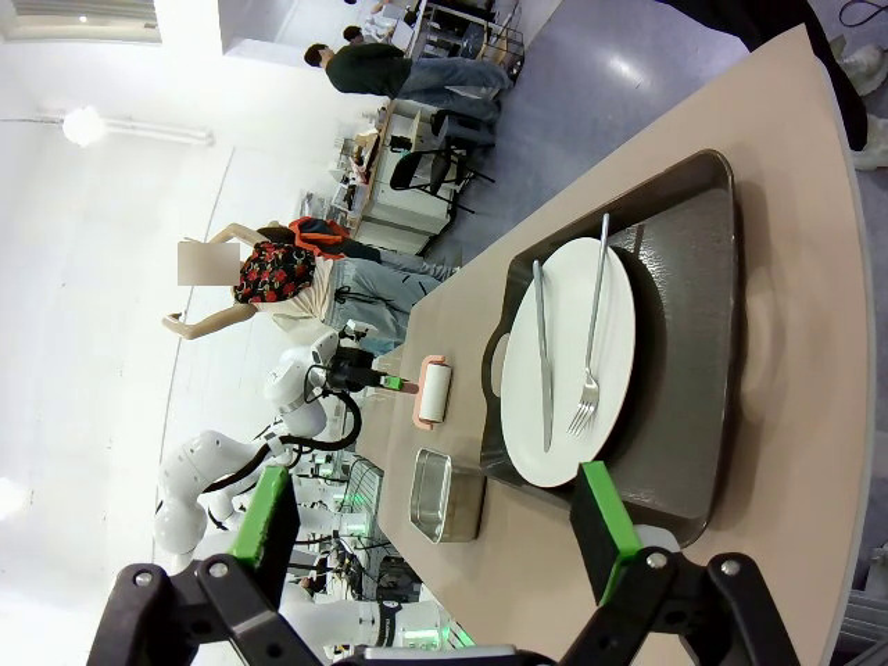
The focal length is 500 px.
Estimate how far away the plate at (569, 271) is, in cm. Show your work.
Real span ≈ 25.0 cm
Edge pixels: (547, 486), (588, 239)
Span in the image = √((588 − 547)² + (486 − 239)²) = 250 px
Distance from the camera = focal length × real span ÷ span in the image = 500 × 25.0 ÷ 250 = 50.0 cm
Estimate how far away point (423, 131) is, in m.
3.58
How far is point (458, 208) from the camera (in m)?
3.98
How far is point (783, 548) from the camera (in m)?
0.23
